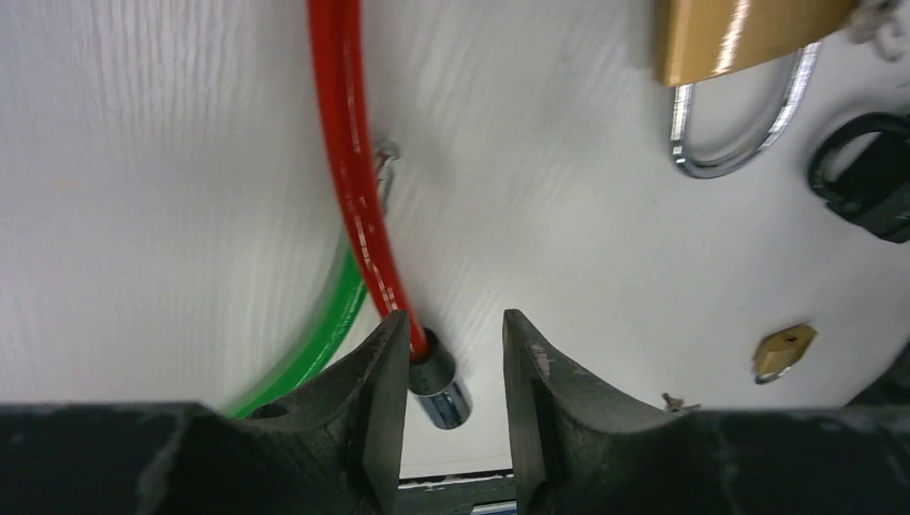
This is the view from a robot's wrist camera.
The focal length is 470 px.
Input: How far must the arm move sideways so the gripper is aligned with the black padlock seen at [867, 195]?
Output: 18.9 cm to the right
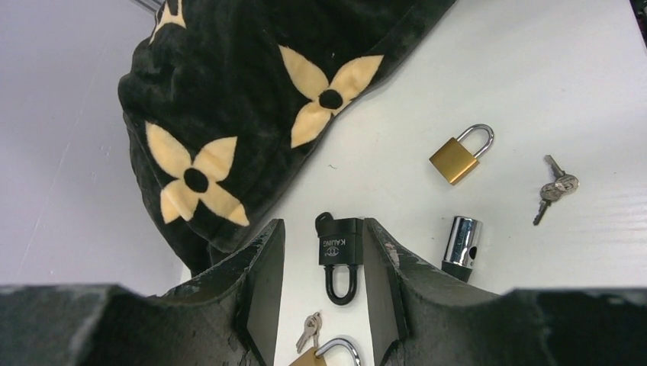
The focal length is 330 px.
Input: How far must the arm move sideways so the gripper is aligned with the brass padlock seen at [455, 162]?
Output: 11.9 cm to the right
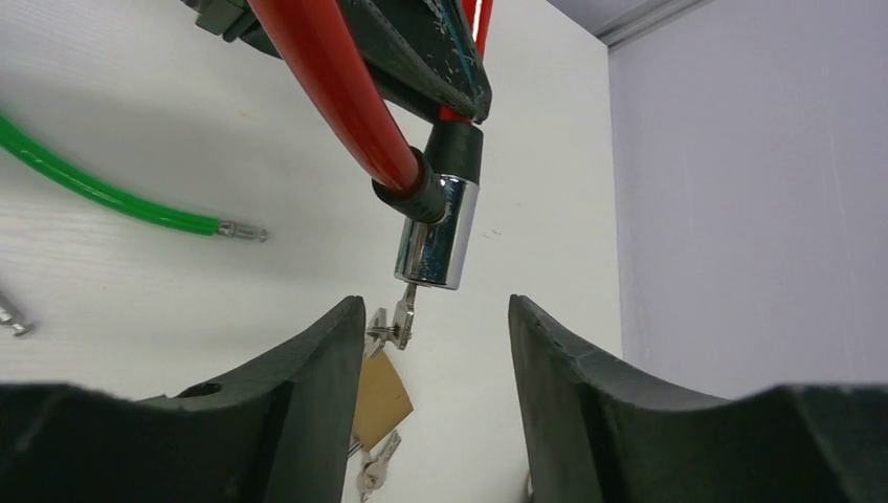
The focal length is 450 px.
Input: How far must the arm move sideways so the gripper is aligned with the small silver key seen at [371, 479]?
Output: 5.2 cm to the left
